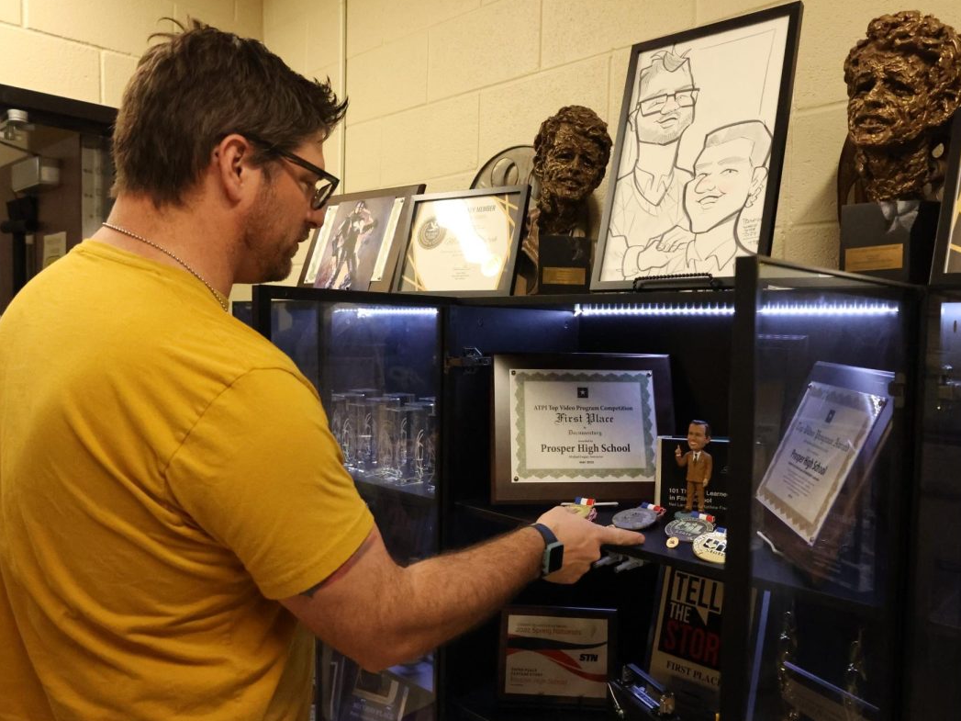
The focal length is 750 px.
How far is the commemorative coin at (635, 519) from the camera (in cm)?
137.6
